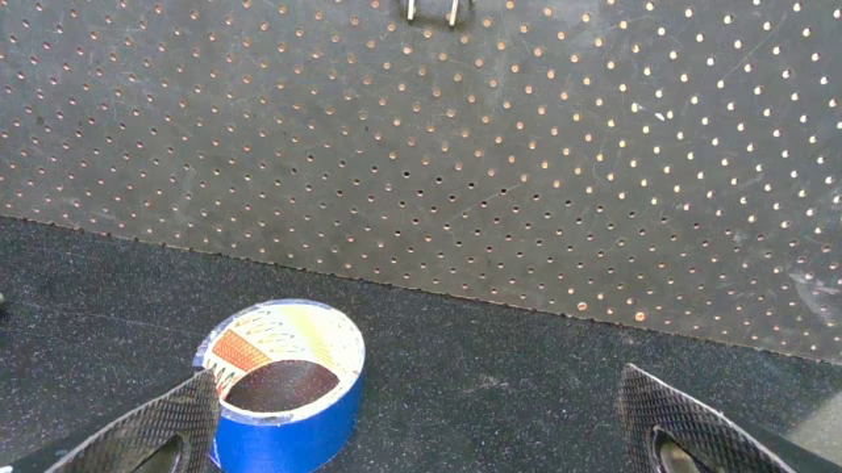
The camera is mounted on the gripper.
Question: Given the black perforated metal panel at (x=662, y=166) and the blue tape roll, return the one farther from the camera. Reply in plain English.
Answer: The black perforated metal panel is deeper.

